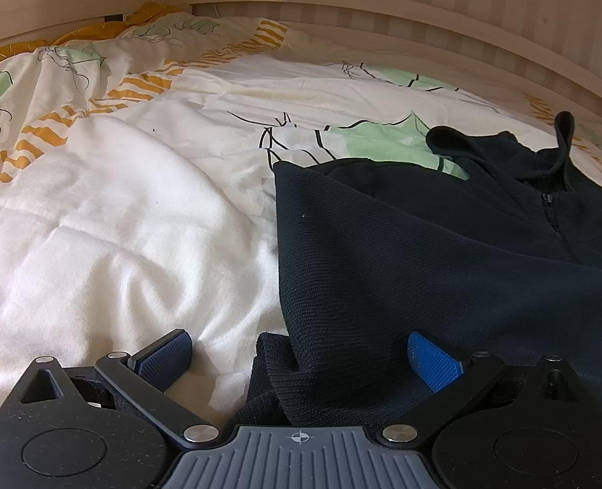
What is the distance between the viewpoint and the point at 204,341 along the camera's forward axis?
128mm

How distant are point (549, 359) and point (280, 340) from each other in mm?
99

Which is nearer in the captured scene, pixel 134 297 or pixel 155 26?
pixel 134 297

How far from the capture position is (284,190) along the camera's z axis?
7.41 inches

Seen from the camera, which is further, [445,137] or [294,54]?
[294,54]

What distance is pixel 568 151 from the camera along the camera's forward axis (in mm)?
268

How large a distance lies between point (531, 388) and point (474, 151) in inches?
11.38

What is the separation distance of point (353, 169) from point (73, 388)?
21.6 centimetres

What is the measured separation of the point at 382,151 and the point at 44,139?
360mm

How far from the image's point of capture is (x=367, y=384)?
4.53 inches

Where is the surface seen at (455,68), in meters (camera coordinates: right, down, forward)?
(0.446, -0.515, 0.811)

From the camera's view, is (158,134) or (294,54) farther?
(294,54)

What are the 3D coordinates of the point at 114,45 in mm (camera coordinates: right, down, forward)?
(-382, -416, 528)

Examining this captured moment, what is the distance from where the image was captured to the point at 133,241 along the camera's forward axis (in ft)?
0.546

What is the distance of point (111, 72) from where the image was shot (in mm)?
462

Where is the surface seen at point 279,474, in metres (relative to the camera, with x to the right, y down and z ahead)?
(-0.004, 0.040, 0.049)

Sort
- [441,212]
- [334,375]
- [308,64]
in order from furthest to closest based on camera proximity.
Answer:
[308,64] > [441,212] > [334,375]

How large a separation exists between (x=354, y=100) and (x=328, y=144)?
18.4cm

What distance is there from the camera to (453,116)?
1.444 ft

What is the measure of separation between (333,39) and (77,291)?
1.051 metres

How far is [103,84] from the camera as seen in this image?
1.421 ft

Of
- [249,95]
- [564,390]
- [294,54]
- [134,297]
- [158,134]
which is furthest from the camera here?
[294,54]

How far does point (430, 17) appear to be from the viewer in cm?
81.5
